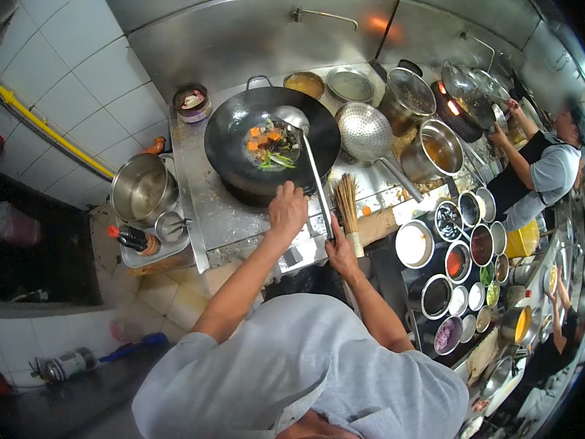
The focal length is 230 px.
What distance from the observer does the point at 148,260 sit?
0.742 m

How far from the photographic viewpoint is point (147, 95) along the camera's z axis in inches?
33.18

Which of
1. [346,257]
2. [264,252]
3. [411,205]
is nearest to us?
[264,252]

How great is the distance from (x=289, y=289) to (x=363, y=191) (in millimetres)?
764

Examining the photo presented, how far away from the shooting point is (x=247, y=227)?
0.786 metres

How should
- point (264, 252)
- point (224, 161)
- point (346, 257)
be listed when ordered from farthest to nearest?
point (224, 161) → point (346, 257) → point (264, 252)

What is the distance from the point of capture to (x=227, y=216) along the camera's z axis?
784mm

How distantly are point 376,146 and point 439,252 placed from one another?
1.657 ft

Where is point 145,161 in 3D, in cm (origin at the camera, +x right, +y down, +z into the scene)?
(-62.6, -24.3, 78.7)

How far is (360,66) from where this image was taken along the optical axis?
97.8 cm

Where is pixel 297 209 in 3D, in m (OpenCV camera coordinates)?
(0.012, -0.022, 0.504)

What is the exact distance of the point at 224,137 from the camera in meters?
0.640

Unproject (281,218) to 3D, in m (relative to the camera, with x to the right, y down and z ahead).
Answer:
(-0.025, -0.001, 0.503)

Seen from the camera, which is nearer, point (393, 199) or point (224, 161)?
point (224, 161)

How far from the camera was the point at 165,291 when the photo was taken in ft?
4.160

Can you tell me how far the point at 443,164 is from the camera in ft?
2.560

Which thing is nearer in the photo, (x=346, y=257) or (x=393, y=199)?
(x=346, y=257)

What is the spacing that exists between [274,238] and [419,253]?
0.580 metres

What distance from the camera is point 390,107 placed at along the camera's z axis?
758mm

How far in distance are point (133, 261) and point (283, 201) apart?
0.687m

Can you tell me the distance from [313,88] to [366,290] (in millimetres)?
814

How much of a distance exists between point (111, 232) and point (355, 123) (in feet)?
3.153
